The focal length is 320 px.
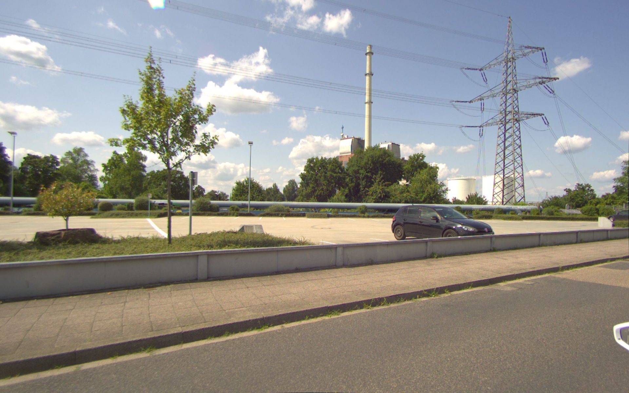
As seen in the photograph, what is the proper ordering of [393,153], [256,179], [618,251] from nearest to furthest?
1. [618,251]
2. [256,179]
3. [393,153]

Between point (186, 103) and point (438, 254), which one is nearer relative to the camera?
point (186, 103)

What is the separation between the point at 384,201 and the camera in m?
51.1

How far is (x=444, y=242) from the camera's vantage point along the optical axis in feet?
30.9

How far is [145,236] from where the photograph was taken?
626cm

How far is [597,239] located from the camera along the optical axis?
1273cm

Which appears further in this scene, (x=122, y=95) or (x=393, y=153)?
(x=393, y=153)

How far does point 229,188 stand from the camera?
69.0 m

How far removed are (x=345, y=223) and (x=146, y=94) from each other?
13782 millimetres

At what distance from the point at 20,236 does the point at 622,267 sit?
41.7 feet

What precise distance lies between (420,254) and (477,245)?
3.17 meters

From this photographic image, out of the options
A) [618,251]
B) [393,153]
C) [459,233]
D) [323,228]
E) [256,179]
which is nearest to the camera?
[459,233]

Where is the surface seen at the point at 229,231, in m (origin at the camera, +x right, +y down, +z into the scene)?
(-1.98, 0.70, 7.29)

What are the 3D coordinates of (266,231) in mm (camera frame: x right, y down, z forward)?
(-1149, 711, 7394)

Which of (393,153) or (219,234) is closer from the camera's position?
(219,234)

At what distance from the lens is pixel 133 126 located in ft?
23.9

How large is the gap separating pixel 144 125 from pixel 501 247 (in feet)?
33.1

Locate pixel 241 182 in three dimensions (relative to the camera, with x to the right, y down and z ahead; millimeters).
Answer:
(-16086, -3303, 69219)

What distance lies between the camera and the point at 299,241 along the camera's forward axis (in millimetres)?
6934

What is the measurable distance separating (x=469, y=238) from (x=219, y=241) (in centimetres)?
763

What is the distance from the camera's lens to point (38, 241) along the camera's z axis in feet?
16.8

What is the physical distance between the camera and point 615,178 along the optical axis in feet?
186

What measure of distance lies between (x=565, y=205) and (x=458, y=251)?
243 feet
